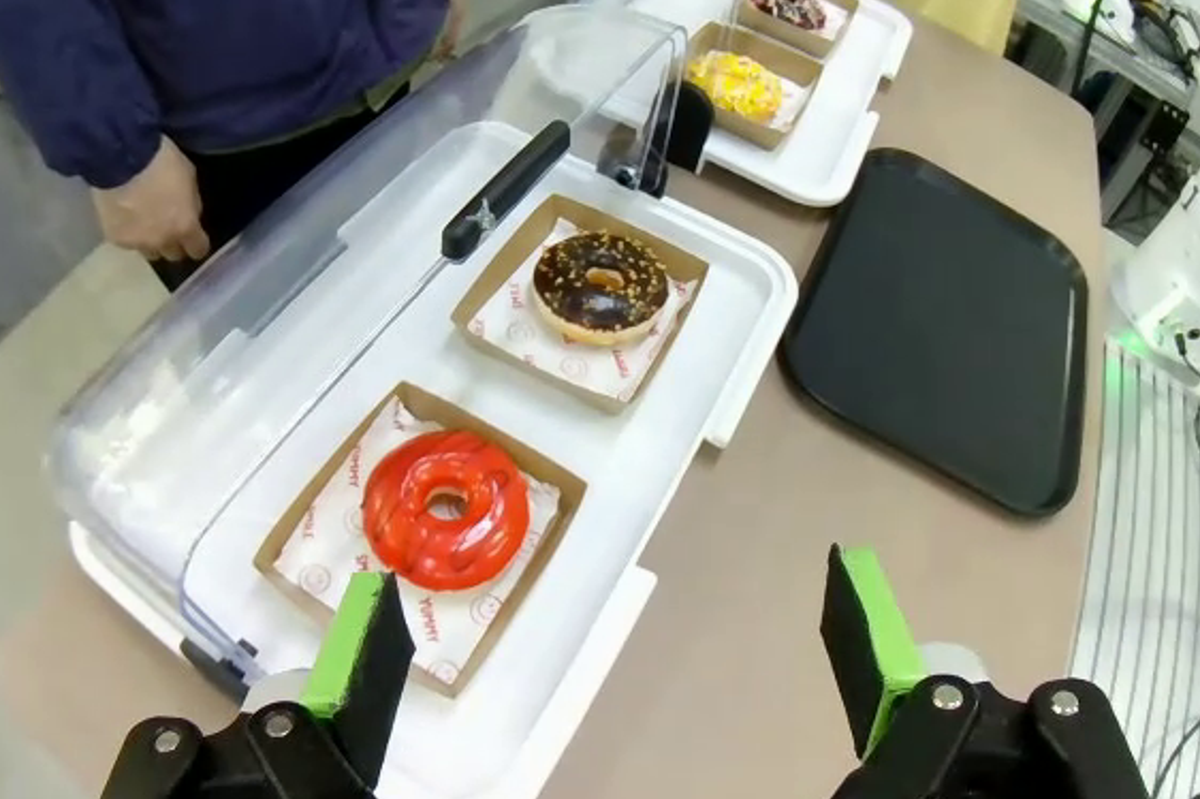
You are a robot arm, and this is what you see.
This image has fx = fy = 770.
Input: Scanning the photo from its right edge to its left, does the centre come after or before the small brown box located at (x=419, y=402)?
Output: Before.
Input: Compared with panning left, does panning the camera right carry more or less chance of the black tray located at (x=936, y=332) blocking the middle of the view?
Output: More.
